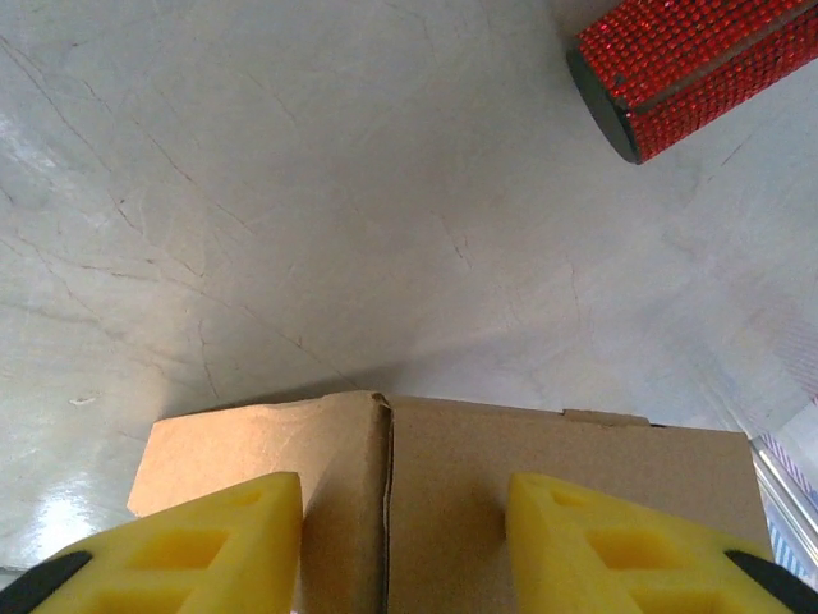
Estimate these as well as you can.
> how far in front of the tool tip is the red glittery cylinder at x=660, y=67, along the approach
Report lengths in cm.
6.1
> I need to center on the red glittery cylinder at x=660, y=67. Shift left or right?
right
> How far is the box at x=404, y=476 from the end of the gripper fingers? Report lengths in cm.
1.0
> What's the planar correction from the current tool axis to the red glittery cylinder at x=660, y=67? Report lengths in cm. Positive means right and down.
[6.0, -7.2]
